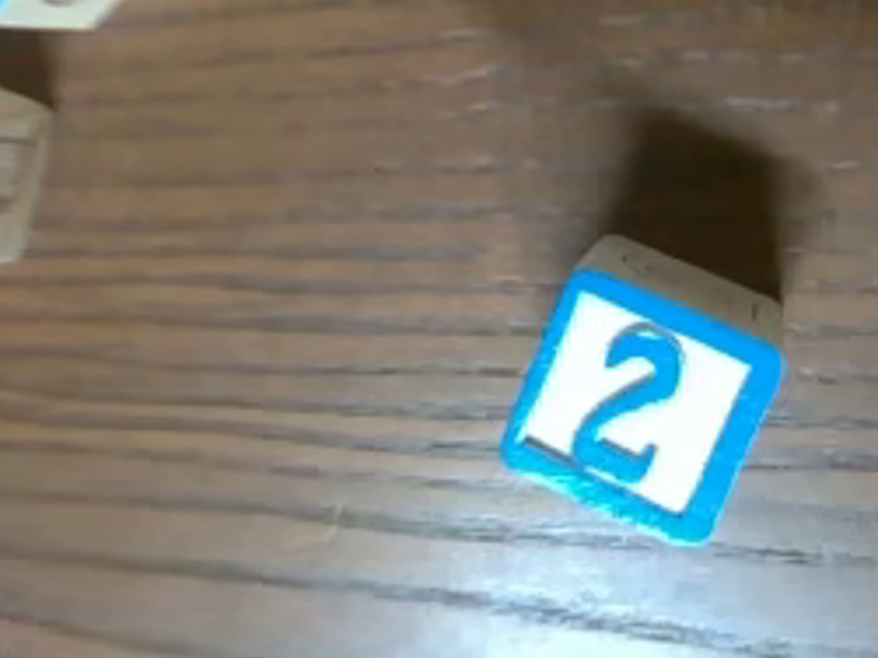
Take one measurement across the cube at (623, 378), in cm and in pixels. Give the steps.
Actual size ≈ 2.9 cm
Endpoints: (542, 342), (753, 436)
Size in the image = sqrt((753 - 542)^2 + (436 - 342)^2) = 231 px
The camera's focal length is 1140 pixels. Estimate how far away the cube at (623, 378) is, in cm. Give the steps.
Distance from the camera = focal length * actual size / size in the image = 1140 * 2.9 / 231 = 14.3 cm
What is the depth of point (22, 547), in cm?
20.9
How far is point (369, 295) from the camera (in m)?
0.19
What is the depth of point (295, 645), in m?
0.20
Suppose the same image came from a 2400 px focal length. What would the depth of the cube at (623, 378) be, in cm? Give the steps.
Distance from the camera = focal length * actual size / size in the image = 2400 * 2.9 / 231 = 30.1 cm
